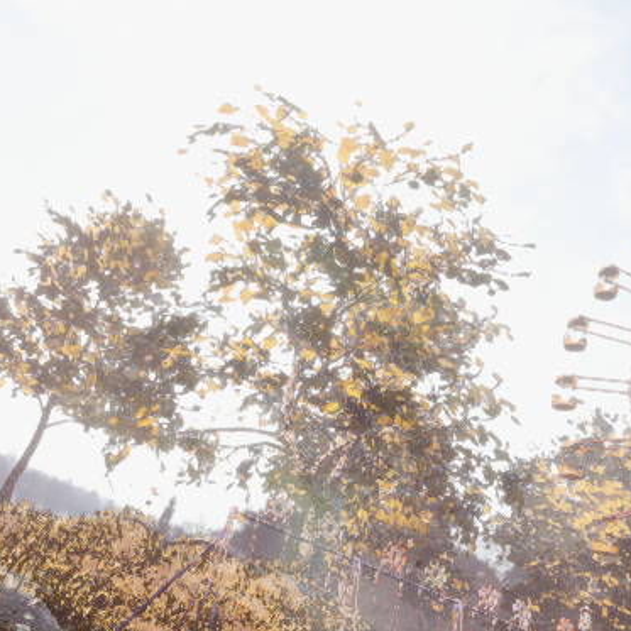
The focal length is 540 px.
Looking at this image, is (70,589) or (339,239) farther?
(339,239)

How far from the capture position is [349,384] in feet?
103

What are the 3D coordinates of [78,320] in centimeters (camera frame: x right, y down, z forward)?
(-1912, 45, 4127)

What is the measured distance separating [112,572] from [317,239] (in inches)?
810

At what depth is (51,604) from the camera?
1827cm

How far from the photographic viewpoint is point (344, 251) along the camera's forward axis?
86.8ft

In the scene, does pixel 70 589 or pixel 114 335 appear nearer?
pixel 70 589

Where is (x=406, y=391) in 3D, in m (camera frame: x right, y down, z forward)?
(4.54, 4.09, 28.91)

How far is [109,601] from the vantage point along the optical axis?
83.9 ft

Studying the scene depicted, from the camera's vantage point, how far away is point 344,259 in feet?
88.3

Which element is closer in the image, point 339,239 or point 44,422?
point 339,239

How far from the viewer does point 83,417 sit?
181 feet

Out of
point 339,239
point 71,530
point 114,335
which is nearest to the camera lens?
point 339,239

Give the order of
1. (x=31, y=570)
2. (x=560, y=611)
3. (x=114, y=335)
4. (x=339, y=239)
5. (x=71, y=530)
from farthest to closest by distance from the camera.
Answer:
(x=560, y=611) → (x=114, y=335) → (x=71, y=530) → (x=339, y=239) → (x=31, y=570)

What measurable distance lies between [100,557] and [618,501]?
77572 millimetres

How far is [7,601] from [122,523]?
14758 mm

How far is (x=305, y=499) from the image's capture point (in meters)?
68.2

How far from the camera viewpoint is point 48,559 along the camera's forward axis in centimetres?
2360

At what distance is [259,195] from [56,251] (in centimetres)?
3245

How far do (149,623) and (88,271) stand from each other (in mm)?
33923

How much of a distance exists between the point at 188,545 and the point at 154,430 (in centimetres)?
845

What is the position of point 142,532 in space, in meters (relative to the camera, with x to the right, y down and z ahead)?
(-10.88, 13.62, 31.72)

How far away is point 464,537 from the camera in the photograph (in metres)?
45.5
